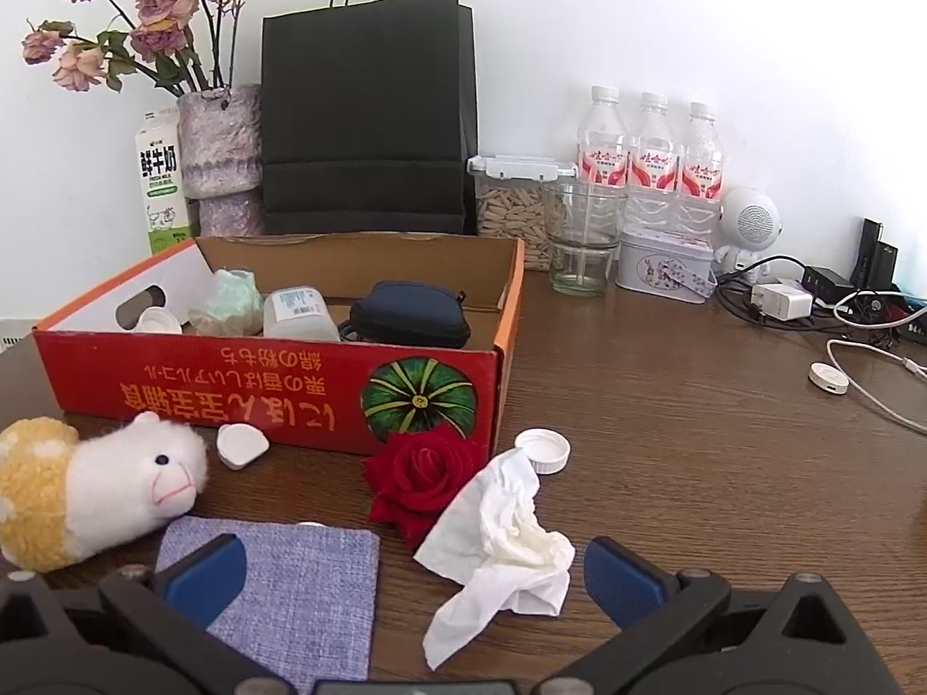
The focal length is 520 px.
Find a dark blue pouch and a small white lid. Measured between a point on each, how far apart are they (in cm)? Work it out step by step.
Dark blue pouch: pixel (412, 319), depth ~ 30.0 cm
Small white lid: pixel (242, 446), depth ~ 28.2 cm
Offset across the image ~ 12.1 cm
Depth offset = 30.0 - 28.2 = 1.8 cm
Total distance = sqrt(offset across the image**2 + depth offset**2) = sqrt(12.1**2 + 1.8**2) = 12.2 cm
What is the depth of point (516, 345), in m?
0.407
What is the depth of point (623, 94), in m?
0.507
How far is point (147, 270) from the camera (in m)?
0.418
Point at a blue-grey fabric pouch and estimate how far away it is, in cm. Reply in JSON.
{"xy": [294, 590], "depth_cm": 19.6}
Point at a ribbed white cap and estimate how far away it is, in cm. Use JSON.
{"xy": [545, 451], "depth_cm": 27.7}
